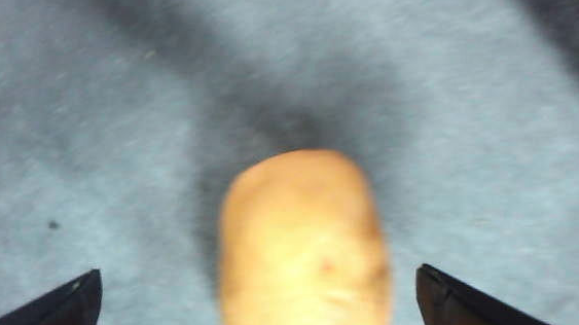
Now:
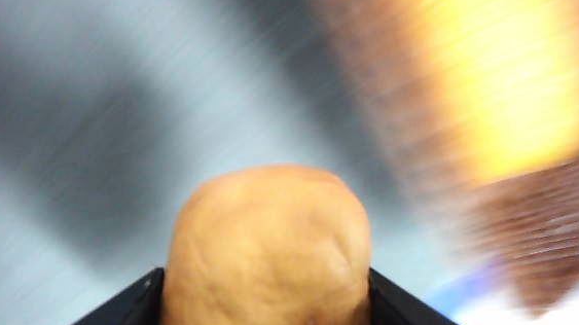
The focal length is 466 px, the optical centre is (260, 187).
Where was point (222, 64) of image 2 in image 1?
out of view
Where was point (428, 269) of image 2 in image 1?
out of view
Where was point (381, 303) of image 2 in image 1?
on the gripper
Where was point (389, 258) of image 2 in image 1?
out of view
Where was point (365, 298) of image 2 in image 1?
on the gripper
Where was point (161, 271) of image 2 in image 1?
on the gripper
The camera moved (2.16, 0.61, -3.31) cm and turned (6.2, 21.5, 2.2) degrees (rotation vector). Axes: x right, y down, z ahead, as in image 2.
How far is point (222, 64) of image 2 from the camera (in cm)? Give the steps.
In image 1: out of view, so can't triangulate
Depth by eye ≈ 23.3 cm
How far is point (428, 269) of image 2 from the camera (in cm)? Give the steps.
In image 1: out of view, so can't triangulate
Depth by eye ≈ 29.1 cm
